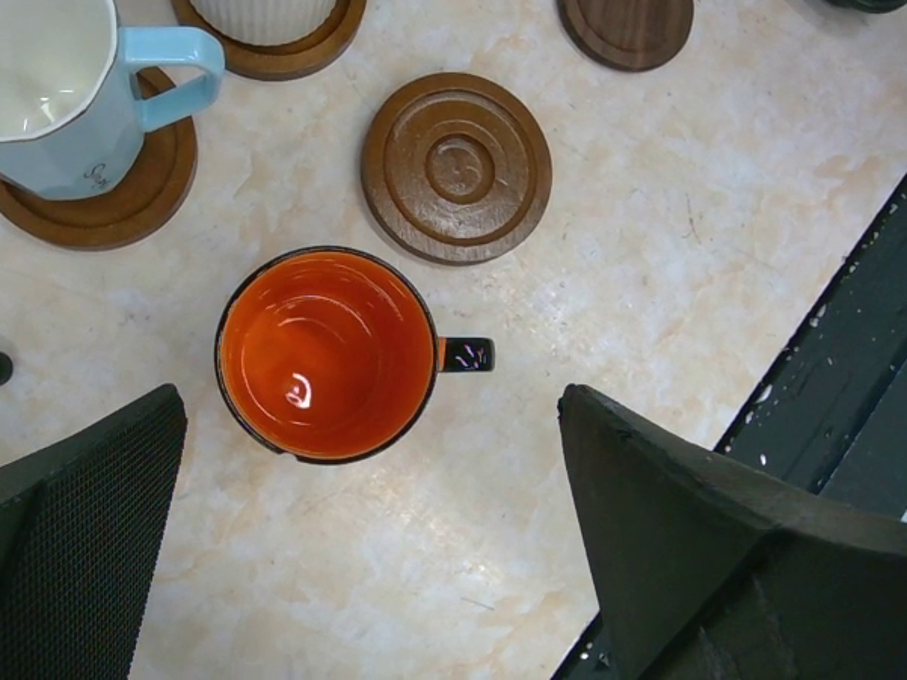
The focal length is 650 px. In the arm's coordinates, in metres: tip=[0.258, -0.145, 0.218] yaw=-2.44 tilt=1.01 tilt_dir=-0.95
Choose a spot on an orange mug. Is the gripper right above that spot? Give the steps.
Orange mug: pixel (331, 355)
Where the gripper would land: (323, 406)
Offset right in the picture ≈ 0.003 m
Offset up in the picture ≈ 0.027 m
Picture right, in the arm's axes = (cos(yaw), sin(yaw)) = (cos(-2.44), sin(-2.44)) = (-0.764, -0.645)
Picture up, in the arm's axes = (-sin(yaw), cos(yaw)) = (0.645, -0.764)
Move = offset right × picture right + offset up × picture up = 0.003 × (-0.764, -0.645) + 0.027 × (0.645, -0.764) = (0.015, -0.023) m
New position = tip + move = (0.258, -0.145) + (0.015, -0.023) = (0.273, -0.168) m
Length of the move = √(0.015² + (-0.023)²) = 0.027 m
Lined up (within 0.02 m)? 0.027 ≥ 0.02, so no
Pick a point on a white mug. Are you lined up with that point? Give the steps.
White mug: pixel (2, 55)
Where the gripper would land: (323, 406)
Offset right in the picture ≈ -0.148 m
Offset up in the picture ≈ 0.154 m
Picture right, in the arm's axes = (cos(yaw), sin(yaw)) = (cos(-2.44), sin(-2.44)) = (-0.764, -0.645)
Picture up, in the arm's axes = (-sin(yaw), cos(yaw)) = (0.645, -0.764)
Move = offset right × picture right + offset up × picture up = -0.148 × (-0.764, -0.645) + 0.154 × (0.645, -0.764) = (0.212, -0.022) m
New position = tip + move = (0.258, -0.145) + (0.212, -0.022) = (0.470, -0.167) m
Length of the move = √(0.212² + (-0.022)²) = 0.213 m
Lined up (within 0.02 m)? 0.213 ≥ 0.02, so no
